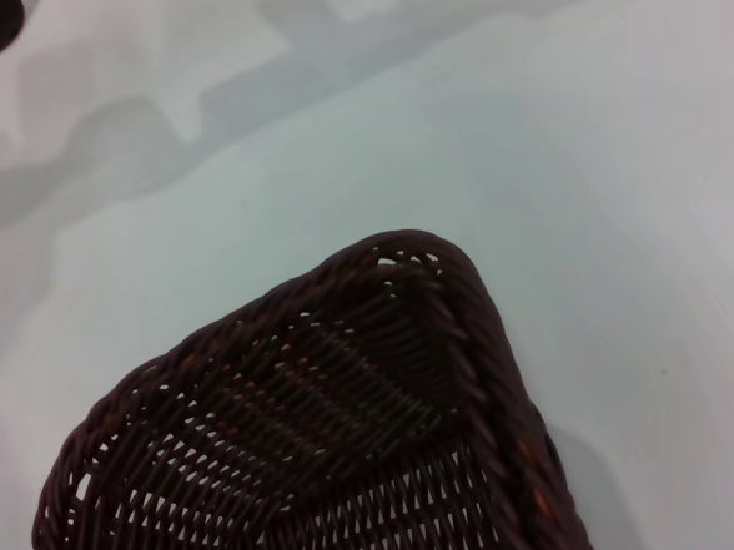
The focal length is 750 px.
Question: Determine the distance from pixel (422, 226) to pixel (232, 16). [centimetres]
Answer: 24.8

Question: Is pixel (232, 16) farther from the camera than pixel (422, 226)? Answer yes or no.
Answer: Yes

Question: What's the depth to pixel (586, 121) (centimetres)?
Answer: 48.3

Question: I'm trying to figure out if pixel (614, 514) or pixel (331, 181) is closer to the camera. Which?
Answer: pixel (614, 514)

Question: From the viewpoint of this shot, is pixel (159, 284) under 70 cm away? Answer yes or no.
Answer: Yes

